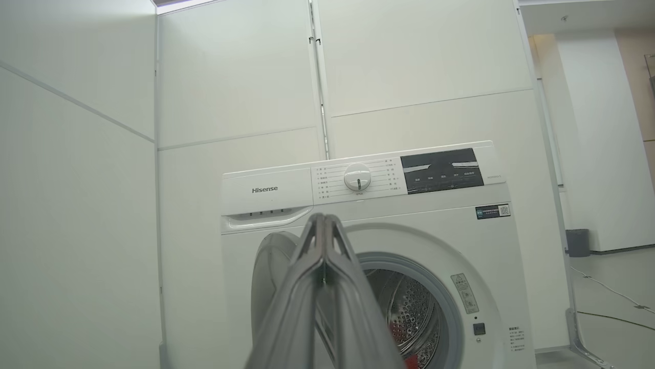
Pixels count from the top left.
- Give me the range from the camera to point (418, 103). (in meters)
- ~0.960 m.
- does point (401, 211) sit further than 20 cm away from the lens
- Yes.
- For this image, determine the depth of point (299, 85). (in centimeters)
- ~100.7 cm.
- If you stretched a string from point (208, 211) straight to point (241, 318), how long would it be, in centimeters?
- ~65.6 cm.
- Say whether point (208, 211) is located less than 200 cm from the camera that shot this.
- Yes.
